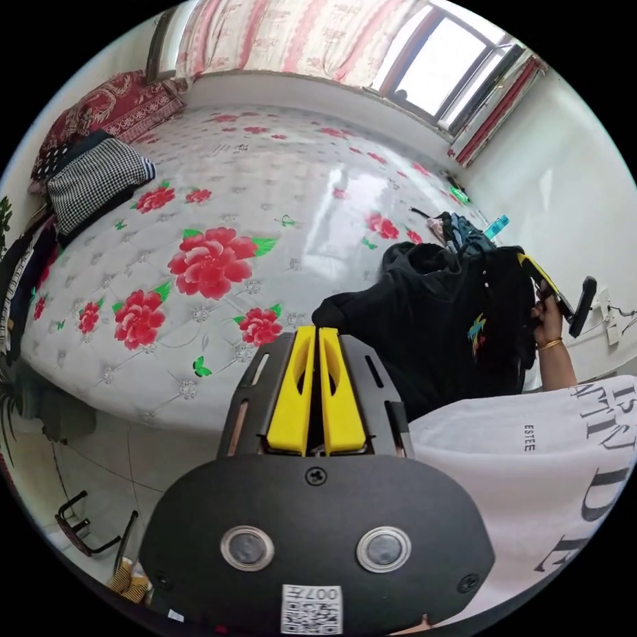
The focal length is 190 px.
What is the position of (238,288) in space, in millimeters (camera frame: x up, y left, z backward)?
(69, 183, -420)

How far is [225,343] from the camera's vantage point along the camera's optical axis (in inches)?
14.33

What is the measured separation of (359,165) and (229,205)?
0.827 meters

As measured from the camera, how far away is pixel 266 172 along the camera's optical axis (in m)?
0.636

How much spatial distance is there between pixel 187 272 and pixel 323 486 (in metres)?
0.504

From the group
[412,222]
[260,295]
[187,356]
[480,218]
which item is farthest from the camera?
[480,218]

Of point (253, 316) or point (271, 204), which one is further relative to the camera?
point (271, 204)

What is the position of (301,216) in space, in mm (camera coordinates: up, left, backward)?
(329, 56, -573)

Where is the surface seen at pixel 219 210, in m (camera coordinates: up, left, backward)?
(0.333, 0.303, -0.499)

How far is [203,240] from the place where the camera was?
0.444 metres

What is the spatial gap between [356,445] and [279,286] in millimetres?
423

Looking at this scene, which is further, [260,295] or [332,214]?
[332,214]

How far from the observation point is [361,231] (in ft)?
2.058

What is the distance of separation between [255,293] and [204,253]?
0.183 metres

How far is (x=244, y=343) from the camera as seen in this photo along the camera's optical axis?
37.5 cm

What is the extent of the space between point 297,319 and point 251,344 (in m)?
0.117

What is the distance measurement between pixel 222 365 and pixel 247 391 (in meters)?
0.318

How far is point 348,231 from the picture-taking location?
60.5 centimetres

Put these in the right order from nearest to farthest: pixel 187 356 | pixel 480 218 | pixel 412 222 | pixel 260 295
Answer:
pixel 187 356, pixel 260 295, pixel 412 222, pixel 480 218

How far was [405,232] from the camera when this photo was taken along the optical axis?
0.717 m

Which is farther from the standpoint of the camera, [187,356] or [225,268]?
[225,268]

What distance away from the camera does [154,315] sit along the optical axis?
34.0 centimetres

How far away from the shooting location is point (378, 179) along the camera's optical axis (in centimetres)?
88.3
